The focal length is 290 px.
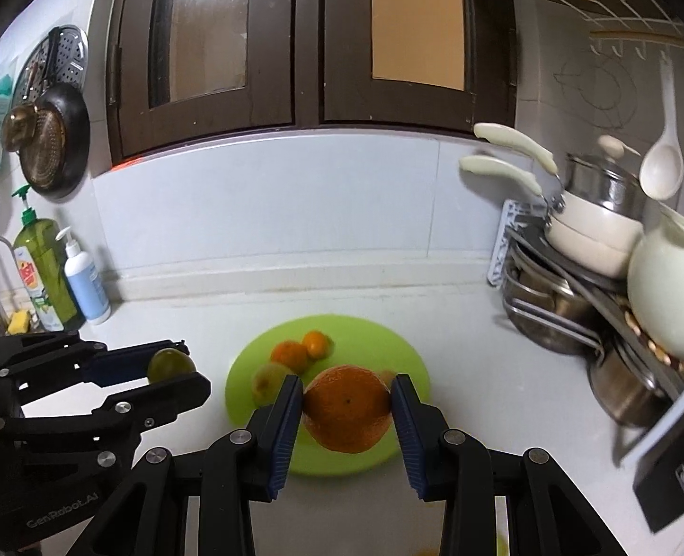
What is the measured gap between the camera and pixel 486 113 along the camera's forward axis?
42.0cm

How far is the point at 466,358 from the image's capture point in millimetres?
340

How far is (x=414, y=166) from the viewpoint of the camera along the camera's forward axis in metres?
0.41

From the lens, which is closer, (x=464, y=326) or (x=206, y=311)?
(x=464, y=326)

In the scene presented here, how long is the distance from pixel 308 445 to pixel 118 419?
0.652 feet

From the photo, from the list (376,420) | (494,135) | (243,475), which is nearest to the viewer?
(243,475)

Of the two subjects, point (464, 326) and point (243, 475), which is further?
point (464, 326)

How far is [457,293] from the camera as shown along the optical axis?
470mm

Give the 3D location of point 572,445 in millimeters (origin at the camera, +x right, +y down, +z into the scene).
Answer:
(258, 179, 206)

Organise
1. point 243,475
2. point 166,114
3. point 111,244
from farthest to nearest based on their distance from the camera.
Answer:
point 111,244, point 166,114, point 243,475

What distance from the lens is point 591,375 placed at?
10.85 inches

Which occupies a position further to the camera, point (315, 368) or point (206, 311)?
point (206, 311)

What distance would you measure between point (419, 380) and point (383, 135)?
0.33 meters

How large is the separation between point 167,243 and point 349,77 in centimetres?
40.3

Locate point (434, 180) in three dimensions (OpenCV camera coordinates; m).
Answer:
(0.142, -0.153, 0.419)

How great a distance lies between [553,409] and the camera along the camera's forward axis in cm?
25.4

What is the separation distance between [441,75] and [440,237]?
0.983ft

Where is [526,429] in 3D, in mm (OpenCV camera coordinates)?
(202, 160, 240)

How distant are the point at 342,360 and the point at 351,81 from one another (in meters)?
0.42

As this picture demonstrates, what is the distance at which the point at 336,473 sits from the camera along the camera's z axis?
0.663 ft

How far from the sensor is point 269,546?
15.3 centimetres

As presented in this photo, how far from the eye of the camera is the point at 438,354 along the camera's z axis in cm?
35.2

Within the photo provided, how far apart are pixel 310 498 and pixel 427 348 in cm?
23.6
